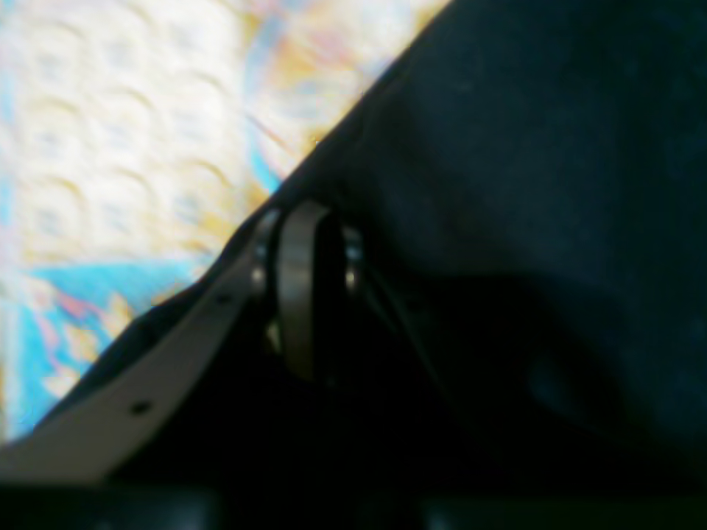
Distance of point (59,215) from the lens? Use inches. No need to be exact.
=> 4 in
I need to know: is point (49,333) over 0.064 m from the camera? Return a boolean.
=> True
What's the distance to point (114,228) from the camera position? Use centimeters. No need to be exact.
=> 11 cm
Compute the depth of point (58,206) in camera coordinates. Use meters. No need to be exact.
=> 0.11 m
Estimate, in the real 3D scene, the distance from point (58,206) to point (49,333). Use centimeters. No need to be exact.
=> 4 cm
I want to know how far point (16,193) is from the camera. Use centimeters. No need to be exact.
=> 11 cm
